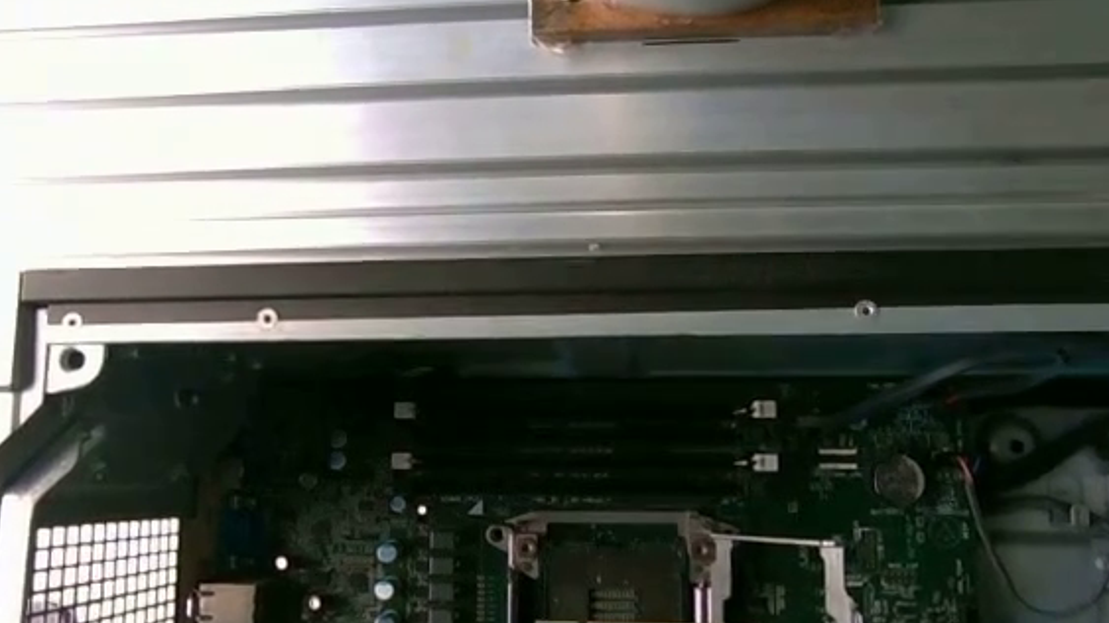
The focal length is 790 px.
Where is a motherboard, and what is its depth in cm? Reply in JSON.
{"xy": [418, 521], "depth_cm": 32.5}
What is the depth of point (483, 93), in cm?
36.8
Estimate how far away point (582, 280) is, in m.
0.179
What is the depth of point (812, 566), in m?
0.311
